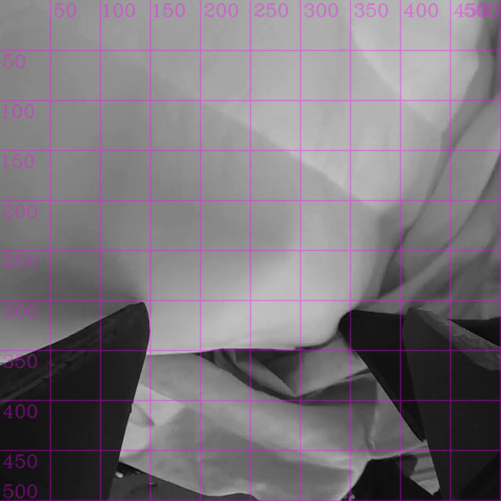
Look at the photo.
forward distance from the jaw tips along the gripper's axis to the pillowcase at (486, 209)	12 centimetres
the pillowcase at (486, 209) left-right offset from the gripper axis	13 centimetres to the right
